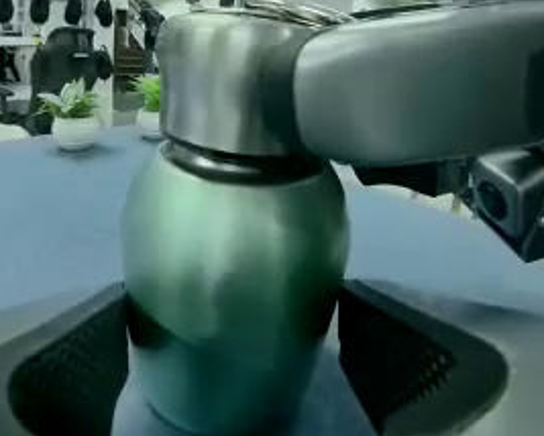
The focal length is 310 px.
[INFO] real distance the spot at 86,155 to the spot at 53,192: 0.104 m
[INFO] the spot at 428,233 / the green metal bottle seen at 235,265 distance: 0.238 m
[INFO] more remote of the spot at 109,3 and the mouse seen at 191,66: no mouse in view
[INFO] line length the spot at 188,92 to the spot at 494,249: 0.287 m
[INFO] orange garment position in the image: orange garment not found
